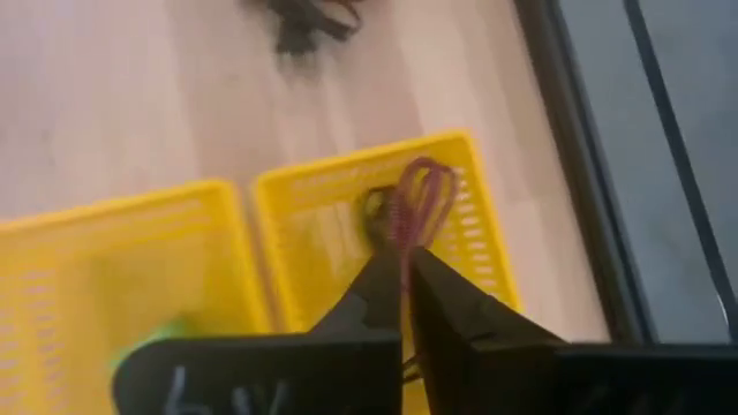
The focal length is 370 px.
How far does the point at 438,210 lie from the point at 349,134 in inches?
2.96

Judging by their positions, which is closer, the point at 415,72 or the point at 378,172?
the point at 378,172

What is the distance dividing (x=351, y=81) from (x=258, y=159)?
77mm

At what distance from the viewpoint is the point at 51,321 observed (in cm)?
18.8

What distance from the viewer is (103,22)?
0.21 metres

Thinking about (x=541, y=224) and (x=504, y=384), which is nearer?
(x=504, y=384)

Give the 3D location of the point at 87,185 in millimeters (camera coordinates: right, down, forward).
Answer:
(-151, -11, 199)

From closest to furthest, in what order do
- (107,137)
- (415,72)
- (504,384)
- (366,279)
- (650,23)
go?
(504,384) < (366,279) < (107,137) < (415,72) < (650,23)

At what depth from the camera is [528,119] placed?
0.868 feet

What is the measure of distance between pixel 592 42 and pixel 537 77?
3.064ft

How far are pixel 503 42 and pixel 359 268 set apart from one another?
0.19 meters

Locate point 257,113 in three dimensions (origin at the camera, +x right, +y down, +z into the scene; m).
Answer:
(-0.067, -0.056, 0.225)

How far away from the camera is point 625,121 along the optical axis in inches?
39.55

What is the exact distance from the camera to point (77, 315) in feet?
0.63

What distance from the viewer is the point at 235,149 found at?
221 millimetres

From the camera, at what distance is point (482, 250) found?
19.3cm

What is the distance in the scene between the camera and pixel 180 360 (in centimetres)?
3.5

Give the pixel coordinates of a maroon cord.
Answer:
[418, 198]
